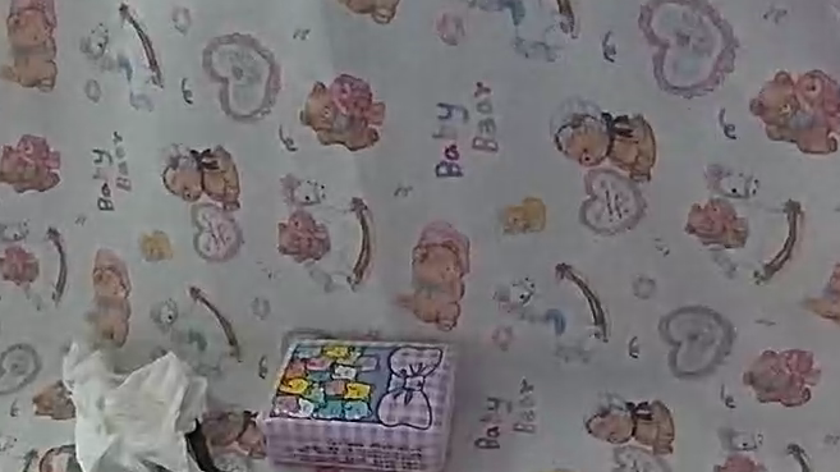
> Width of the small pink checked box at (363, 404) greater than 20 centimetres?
No
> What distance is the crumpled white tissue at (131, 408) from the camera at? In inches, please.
Around 11.9 inches
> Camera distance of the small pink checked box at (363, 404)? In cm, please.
Around 30.0 centimetres
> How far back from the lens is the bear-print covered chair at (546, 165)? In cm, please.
Around 29.2 centimetres
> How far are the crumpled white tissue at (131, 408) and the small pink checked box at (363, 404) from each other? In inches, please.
Around 4.0 inches
